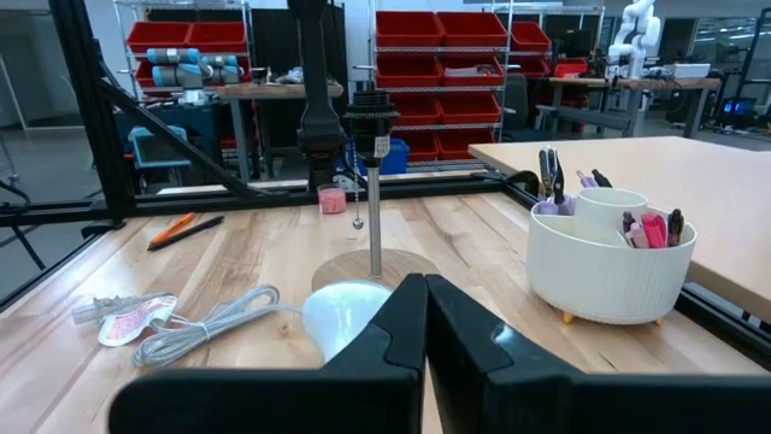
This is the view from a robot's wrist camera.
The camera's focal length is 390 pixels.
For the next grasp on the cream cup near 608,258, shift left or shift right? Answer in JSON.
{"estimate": "right"}
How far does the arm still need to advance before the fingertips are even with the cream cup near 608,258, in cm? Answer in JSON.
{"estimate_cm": 20.8}
